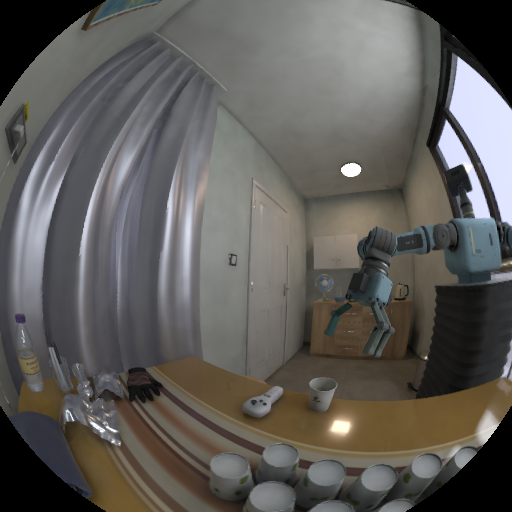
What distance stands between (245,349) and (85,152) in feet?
5.299

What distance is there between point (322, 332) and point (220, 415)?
2246 mm

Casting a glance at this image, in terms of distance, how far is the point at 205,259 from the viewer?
1064mm

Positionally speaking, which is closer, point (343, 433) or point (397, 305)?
point (343, 433)

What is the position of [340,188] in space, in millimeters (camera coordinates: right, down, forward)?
(1385, -1106, 2559)

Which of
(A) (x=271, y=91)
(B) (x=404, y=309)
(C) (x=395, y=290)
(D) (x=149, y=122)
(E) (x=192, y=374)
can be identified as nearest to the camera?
(E) (x=192, y=374)

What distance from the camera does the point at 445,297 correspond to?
15.96 inches

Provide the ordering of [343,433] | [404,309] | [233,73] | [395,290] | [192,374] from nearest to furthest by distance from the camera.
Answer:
[343,433] < [192,374] < [233,73] < [404,309] < [395,290]

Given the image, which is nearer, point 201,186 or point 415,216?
point 201,186

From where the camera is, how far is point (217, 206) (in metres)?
1.173

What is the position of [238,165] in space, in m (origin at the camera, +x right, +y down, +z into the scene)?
(-0.151, -0.781, 1.401)

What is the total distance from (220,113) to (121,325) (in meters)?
1.679

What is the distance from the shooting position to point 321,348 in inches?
84.87

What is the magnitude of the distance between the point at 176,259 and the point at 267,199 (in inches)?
54.09

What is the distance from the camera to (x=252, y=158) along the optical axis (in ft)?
5.277

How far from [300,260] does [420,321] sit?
2.056 m

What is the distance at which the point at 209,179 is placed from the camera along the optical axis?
43.61 inches

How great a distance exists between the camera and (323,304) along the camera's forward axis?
225.9 cm

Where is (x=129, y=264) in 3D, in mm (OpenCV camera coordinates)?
(-526, 35, 613)

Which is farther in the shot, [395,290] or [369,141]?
[395,290]

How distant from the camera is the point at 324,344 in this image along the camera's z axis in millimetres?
2146

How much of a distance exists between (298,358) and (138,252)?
2.394 meters

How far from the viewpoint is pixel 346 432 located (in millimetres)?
211
